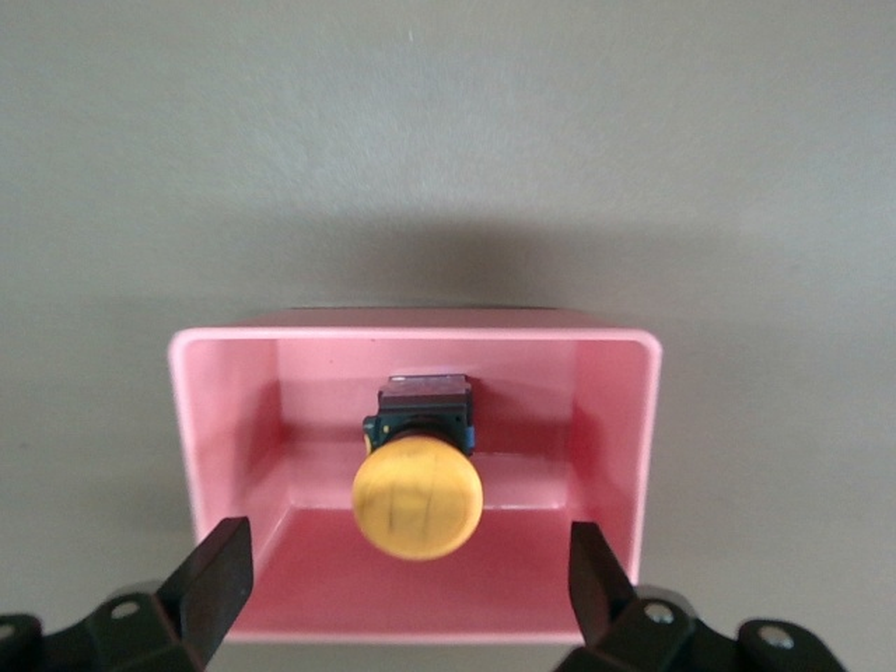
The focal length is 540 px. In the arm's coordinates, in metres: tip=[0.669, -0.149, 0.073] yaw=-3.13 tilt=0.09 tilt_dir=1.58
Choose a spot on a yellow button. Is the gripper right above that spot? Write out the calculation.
Yellow button: at (417, 486)
Spot straight below the gripper: (415, 535)
Error right in the image ≈ 0.001 m
Error up in the image ≈ 0.016 m
Image right, in the arm's axes = (cos(yaw), sin(yaw)) = (cos(-3.13), sin(-3.13)) = (-1.000, -0.012)
Image up, in the arm's axes = (-sin(yaw), cos(yaw)) = (0.012, -1.000)
Move = error right × image right + error up × image up = 0.001 × (-1.000, -0.012) + 0.016 × (0.012, -1.000) = (-0.001, -0.016) m
Goal = tip + move = (0.669, -0.149) + (-0.001, -0.016) = (0.668, -0.165) m
Distance to move = √((-0.001)² + (-0.016)²) = 0.016 m
Lined up (within 0.02 m)? 0.016 < 0.02, so yes
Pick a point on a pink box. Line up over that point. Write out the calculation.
Pink box: at (275, 391)
Spot straight below the gripper: (415, 535)
Error right in the image ≈ -0.063 m
Error up in the image ≈ 0.023 m
Image right, in the arm's axes = (cos(yaw), sin(yaw)) = (cos(-3.13), sin(-3.13)) = (-1.000, -0.012)
Image up, in the arm's axes = (-sin(yaw), cos(yaw)) = (0.012, -1.000)
Move = error right × image right + error up × image up = -0.063 × (-1.000, -0.012) + 0.023 × (0.012, -1.000) = (0.063, -0.022) m
Goal = tip + move = (0.669, -0.149) + (0.063, -0.022) = (0.732, -0.171) m
Distance to move = √(0.063² + (-0.022)²) = 0.067 m
Already lined up (within 0.02 m)? 0.067 ≥ 0.02, so no
